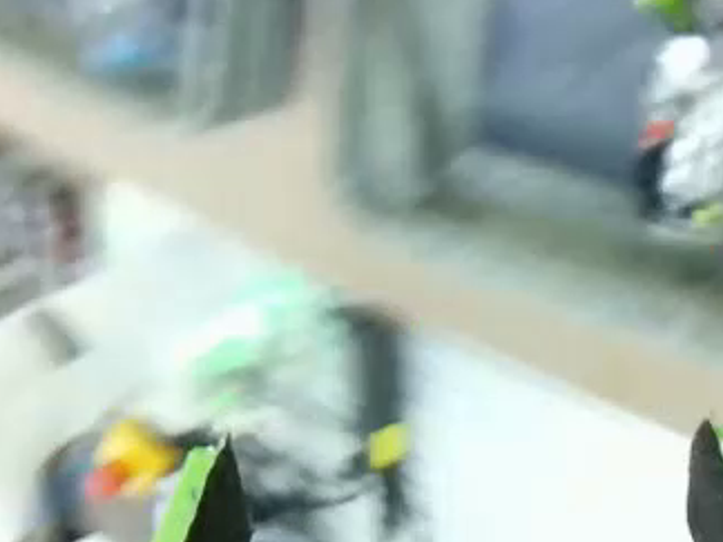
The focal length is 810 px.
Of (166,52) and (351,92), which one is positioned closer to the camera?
(351,92)

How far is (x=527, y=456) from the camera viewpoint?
655 millimetres

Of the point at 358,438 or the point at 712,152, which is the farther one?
the point at 358,438

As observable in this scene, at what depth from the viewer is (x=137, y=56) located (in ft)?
1.551

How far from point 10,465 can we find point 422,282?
1.063 feet

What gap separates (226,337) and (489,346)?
343mm

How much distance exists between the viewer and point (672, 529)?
0.600 m

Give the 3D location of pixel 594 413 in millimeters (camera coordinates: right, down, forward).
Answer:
(178, 111, 606)

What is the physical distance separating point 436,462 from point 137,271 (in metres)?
0.317

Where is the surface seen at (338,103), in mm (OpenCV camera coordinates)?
(-10, -71, 344)

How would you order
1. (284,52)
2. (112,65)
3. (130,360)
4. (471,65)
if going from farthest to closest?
(130,360) → (112,65) → (284,52) → (471,65)

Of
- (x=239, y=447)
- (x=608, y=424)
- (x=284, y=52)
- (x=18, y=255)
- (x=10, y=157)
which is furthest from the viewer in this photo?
(x=18, y=255)

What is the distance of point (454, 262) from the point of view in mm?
349

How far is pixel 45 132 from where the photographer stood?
611 millimetres

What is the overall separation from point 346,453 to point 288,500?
0.129 metres

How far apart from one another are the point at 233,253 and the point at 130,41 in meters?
0.297

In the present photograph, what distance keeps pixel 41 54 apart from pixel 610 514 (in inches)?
21.54

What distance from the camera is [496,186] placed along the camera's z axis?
395 mm

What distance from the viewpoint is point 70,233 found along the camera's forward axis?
2138 millimetres

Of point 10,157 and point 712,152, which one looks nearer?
point 712,152

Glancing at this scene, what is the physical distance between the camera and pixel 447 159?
1.312ft

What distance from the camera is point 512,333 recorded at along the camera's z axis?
0.442 m

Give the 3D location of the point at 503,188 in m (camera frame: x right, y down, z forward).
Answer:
(0.069, -0.040, 0.394)
